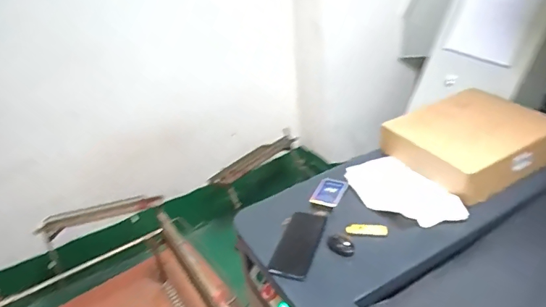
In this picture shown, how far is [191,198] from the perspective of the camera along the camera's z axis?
6.198 feet

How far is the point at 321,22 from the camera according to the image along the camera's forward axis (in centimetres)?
186.7

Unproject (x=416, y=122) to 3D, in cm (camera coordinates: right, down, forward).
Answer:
(34.6, -7.6, 103.4)

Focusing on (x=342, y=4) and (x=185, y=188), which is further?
(x=185, y=188)

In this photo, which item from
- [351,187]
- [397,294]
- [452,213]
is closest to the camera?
[397,294]

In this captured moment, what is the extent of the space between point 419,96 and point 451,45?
0.565 ft

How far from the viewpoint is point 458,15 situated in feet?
4.13

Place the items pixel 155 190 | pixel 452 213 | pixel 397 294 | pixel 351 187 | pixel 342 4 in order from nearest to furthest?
1. pixel 397 294
2. pixel 452 213
3. pixel 351 187
4. pixel 342 4
5. pixel 155 190

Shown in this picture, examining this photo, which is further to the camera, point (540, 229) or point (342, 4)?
point (342, 4)

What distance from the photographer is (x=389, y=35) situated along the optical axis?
2.04 m

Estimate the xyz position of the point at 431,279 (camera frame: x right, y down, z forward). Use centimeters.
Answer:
(29.8, 23.8, 80.6)

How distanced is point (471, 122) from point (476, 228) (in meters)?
0.28

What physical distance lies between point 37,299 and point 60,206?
39.7cm

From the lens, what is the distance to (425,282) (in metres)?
0.80

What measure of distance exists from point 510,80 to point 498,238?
486 mm

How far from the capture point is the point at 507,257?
840 millimetres

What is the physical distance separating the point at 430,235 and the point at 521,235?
19.4 centimetres

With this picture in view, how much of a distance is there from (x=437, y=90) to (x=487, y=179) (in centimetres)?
45.9

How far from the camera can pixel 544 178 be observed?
3.088 ft

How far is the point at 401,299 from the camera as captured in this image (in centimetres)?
78.4

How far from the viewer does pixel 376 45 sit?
2.05 metres

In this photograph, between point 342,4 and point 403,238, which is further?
point 342,4

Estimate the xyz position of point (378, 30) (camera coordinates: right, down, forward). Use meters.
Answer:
(0.494, -0.579, 2.006)
